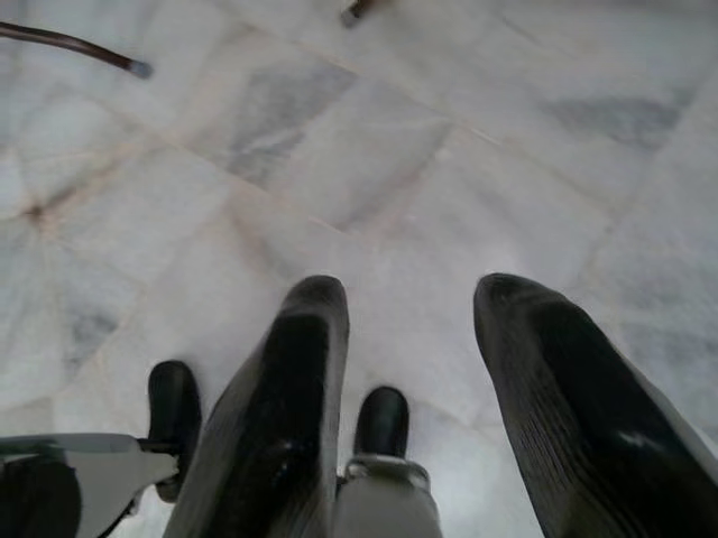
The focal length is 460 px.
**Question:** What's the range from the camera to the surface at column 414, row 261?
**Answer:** Somewhere near 67.7 centimeters.

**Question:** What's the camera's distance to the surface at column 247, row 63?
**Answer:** Approximately 80.3 centimeters.

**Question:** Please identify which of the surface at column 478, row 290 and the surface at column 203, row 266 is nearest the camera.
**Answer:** The surface at column 478, row 290, I think.

